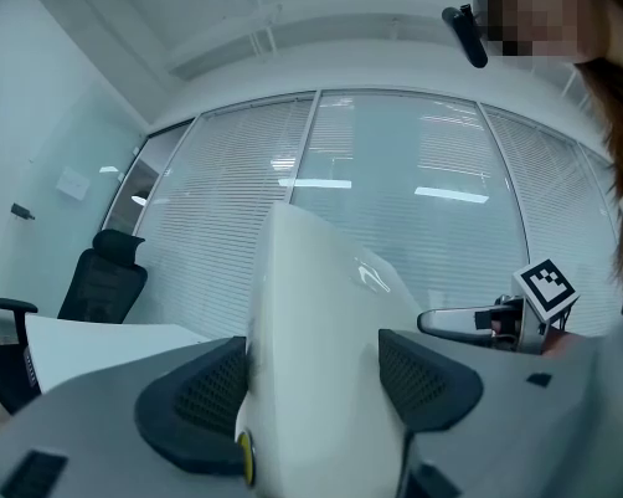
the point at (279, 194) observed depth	84.3 cm.
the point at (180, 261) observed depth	85.0 cm.
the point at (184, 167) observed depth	108.6 cm.
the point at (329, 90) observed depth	98.8 cm.
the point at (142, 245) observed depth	94.7 cm.
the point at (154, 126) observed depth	145.4 cm.
